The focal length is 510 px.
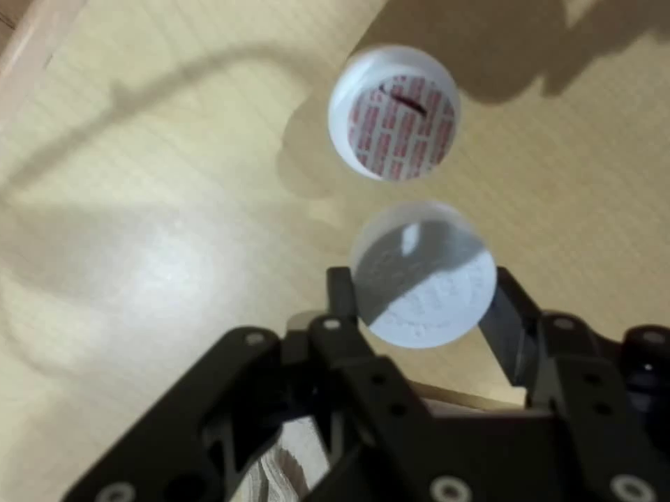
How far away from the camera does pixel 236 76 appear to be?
9.78 inches

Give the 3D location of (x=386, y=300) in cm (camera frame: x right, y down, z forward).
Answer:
(1.5, 1.5, 15.4)

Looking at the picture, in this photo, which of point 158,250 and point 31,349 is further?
point 31,349

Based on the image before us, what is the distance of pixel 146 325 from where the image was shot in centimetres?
30.5

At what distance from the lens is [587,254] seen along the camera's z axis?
284mm

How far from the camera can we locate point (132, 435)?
0.087m

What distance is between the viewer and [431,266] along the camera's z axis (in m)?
0.151

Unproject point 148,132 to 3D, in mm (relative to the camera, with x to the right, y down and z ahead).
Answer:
(-95, -61, 259)

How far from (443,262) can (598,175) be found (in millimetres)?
161

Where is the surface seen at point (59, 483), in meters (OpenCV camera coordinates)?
(-0.194, 0.164, 0.357)

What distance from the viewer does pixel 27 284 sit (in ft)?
0.967

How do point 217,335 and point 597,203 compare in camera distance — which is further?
point 217,335

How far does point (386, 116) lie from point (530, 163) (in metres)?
0.136

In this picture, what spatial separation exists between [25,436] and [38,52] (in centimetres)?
24.9

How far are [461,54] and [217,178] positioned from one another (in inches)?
5.35

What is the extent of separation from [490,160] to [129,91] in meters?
0.185

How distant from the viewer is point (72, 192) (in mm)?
272

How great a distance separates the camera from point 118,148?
0.863 feet

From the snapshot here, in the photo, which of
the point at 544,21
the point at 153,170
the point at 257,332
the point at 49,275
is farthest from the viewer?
the point at 49,275

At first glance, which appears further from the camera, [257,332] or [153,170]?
[153,170]

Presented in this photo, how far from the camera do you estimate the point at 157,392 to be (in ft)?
1.064

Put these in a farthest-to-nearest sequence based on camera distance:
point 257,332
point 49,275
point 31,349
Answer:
point 31,349 → point 49,275 → point 257,332

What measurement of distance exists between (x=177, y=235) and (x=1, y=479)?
0.778 feet
